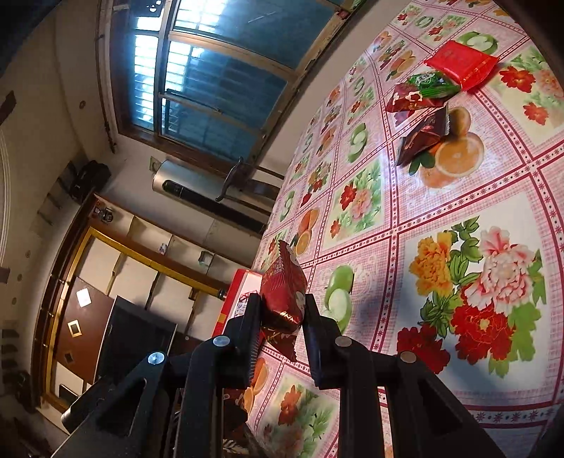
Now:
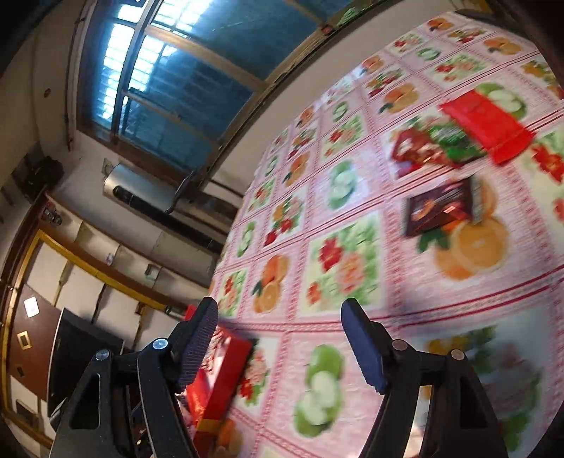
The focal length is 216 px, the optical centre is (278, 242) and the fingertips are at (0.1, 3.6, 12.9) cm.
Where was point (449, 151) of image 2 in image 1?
[425, 90]
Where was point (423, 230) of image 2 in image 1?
[411, 155]
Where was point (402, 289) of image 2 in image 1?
[398, 205]
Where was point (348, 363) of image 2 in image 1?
[356, 276]
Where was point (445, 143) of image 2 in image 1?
[423, 85]
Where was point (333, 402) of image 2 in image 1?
[344, 314]
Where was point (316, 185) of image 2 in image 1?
[340, 148]
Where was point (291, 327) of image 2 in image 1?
[316, 261]
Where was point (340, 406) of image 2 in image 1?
[350, 316]
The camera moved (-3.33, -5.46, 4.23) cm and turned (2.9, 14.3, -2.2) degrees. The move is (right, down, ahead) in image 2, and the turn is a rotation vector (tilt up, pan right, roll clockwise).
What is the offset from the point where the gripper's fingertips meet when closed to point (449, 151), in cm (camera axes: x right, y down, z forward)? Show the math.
In image 1: (425, 90)
Lens distortion: too large to triangulate
Depth by eye ≈ 13.3 cm
Right of the camera ≈ 15.0 cm
Down from the camera ≈ -8.0 cm
From the fingertips = (right, down, depth) - fingertips = (15.0, -8.0, 13.3) - (0.1, 3.6, 12.9) = (14.9, -11.6, 0.4) cm
Between the fingers? no
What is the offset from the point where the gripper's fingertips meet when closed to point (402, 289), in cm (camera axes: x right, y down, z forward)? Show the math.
In image 1: (398, 205)
Lens distortion: noticeable, but triangulation still works here
Without the rotation = (398, 205) rotated by (-2.9, -14.3, 2.2) degrees = (335, 222)
Shift in x = 335 - 402 = -67 px
Pixels from centre = 335 - 278 = 57 px
Depth = (focal length × move right - pixels from centre × move ahead) / shift = (216 × (-3.33) - 57 × 4.23) / (-67) = (-719.28 - 241.11) / (-67) = -960.39 / (-67) = 14.3 cm
Right of the camera ≈ 9.5 cm
Down from the camera ≈ 3.6 cm
From the fingertips = (right, down, depth) - fingertips = (9.5, 3.6, 14.3) - (0.1, 3.6, 12.9) = (9.4, 0.0, 1.4) cm
Between the fingers? no
